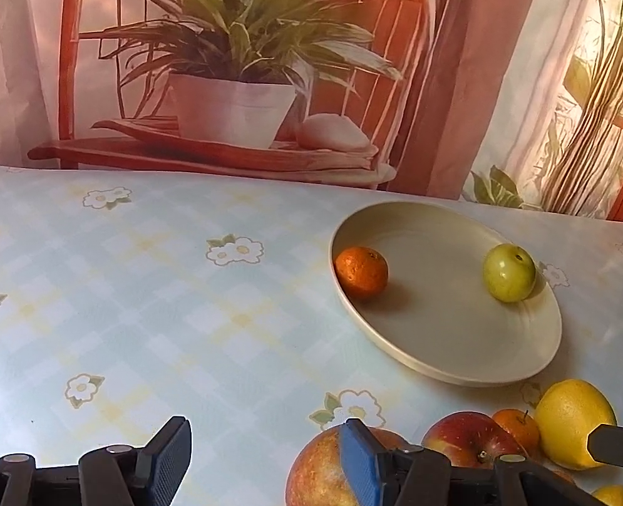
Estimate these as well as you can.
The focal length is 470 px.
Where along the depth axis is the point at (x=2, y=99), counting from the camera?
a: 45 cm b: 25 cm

a

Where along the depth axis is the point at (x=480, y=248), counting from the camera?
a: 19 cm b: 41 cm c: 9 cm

b

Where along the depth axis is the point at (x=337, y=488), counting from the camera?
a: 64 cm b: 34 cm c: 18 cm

c

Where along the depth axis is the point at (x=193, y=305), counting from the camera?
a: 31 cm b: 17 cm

a

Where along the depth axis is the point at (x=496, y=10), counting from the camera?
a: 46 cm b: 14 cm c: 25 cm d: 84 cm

a

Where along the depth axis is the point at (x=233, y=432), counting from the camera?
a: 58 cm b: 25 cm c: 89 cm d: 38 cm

b

